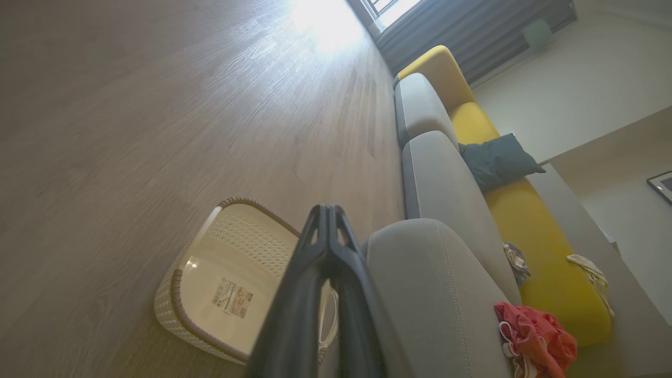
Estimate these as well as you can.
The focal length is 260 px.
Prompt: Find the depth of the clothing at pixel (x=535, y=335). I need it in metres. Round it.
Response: 0.50

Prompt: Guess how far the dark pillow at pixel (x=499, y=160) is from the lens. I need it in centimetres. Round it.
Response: 174

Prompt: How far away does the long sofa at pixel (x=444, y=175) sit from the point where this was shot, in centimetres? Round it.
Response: 137

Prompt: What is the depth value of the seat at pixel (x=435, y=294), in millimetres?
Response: 552

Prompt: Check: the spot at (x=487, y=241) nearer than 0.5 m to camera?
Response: no

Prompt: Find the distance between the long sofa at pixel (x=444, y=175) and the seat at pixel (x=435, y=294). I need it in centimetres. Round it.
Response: 94

